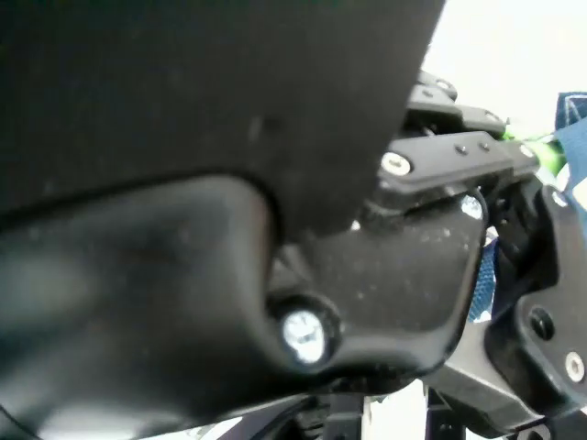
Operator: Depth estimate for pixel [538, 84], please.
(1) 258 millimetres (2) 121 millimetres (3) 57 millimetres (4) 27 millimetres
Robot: 1
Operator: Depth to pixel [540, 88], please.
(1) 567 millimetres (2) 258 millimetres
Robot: 2
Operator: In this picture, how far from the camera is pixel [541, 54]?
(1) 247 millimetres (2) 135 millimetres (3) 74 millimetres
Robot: 1
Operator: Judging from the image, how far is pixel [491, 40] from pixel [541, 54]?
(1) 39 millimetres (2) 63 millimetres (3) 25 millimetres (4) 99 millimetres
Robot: 2
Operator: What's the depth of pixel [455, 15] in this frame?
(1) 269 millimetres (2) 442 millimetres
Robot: 1
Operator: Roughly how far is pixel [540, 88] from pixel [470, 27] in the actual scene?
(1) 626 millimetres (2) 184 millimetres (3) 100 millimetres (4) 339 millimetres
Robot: 3
